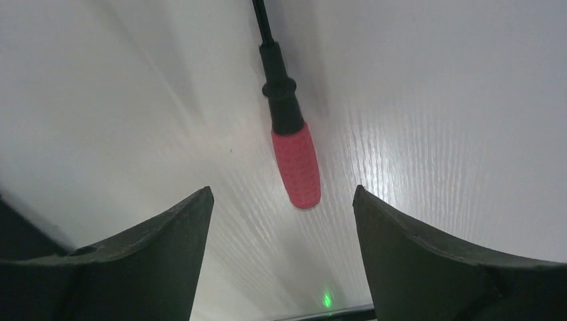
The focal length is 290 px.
direct distance the red handle at column 295, row 164–point column 361, row 198 ... 4 cm
point column 148, row 162 depth estimate ... 17 cm
closest to lens, point column 116, row 146 or point column 75, row 217 ... point column 116, row 146
the red handle at column 295, row 164 depth value ... 16 cm
which nearer point column 440, row 91 vs point column 338, row 43 ... point column 338, row 43
point-to-point distance point column 148, row 162–point column 440, row 91 ... 17 cm
